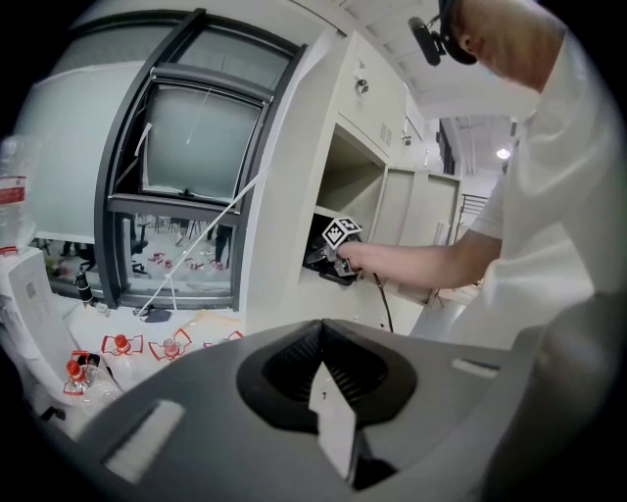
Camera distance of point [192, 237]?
approx. 34.4 inches
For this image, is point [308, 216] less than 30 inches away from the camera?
yes
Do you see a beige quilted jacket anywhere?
no
